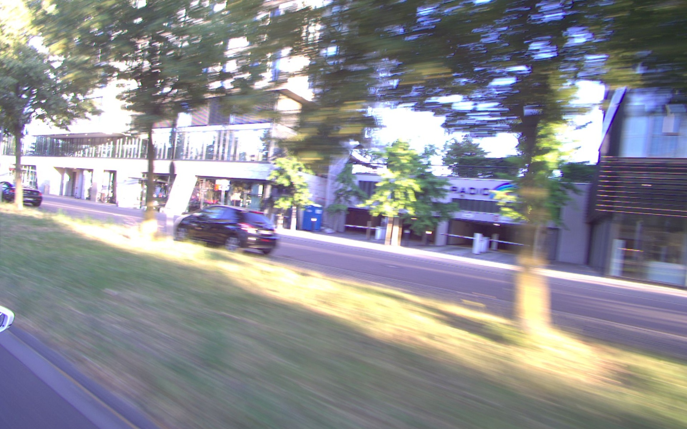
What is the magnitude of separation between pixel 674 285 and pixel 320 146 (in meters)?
17.8

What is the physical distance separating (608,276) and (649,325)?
909 cm

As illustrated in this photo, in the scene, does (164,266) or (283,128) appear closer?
(283,128)

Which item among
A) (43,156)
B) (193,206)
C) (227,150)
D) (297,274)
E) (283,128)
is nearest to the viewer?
(283,128)

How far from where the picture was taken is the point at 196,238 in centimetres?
1180

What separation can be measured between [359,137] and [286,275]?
3.93m

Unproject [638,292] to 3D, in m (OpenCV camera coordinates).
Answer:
(10.29, 2.31, 12.38)

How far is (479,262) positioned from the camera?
17.3 meters

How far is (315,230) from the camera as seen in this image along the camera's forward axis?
29016 millimetres

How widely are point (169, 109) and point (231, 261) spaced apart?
495 cm

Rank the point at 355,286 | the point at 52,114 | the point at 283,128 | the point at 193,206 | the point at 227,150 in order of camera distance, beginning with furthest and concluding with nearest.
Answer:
the point at 193,206 > the point at 227,150 > the point at 52,114 > the point at 355,286 > the point at 283,128

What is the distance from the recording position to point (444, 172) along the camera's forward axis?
35.5 meters

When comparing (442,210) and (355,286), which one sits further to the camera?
(442,210)

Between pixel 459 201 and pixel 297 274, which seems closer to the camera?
pixel 297 274

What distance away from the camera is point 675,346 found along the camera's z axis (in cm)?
600

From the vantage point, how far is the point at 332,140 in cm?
549

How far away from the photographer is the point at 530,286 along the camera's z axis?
16.5 ft

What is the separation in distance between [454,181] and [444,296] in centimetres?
2242

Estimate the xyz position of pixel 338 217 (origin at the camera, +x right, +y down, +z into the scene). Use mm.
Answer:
(-591, -538, 31367)

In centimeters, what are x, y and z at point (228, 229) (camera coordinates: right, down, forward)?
(-364, 16, 1098)

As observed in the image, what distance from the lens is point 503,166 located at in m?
29.2

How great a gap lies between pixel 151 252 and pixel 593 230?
25754mm

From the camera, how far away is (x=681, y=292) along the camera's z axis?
43.2 ft
